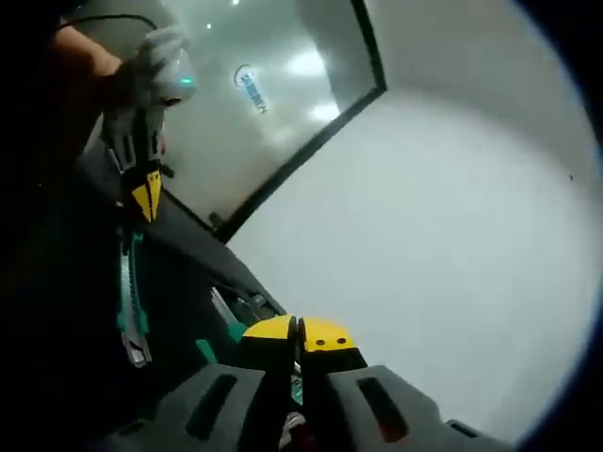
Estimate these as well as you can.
> Which is closer: the surface at (400, 305), the surface at (245, 302)?
A. the surface at (245, 302)
B. the surface at (400, 305)
A. the surface at (245, 302)
> How much distance lies between the surface at (239, 73) and the surface at (451, 135), point to point?
A. 53.0 centimeters
B. 107.8 centimeters
C. 26.0 centimeters
D. 219.5 centimeters
B. 107.8 centimeters
> Quick check: how far is the surface at (418, 229) from the surface at (400, 305)?
A. 59.6 centimeters
B. 40.7 centimeters
C. 87.3 centimeters
D. 27.7 centimeters
D. 27.7 centimeters
> What's farther from the viewpoint: the surface at (451, 135) or the surface at (292, 331)?
A. the surface at (451, 135)
B. the surface at (292, 331)
A. the surface at (451, 135)
> For the surface at (239, 73) and the surface at (336, 72), whose distance to the camera is larger?
A. the surface at (239, 73)
B. the surface at (336, 72)
B. the surface at (336, 72)
> Compute the depth of the surface at (418, 229) in camera coordinates.
A. 112.3 centimeters
B. 62.0 centimeters
B. 62.0 centimeters
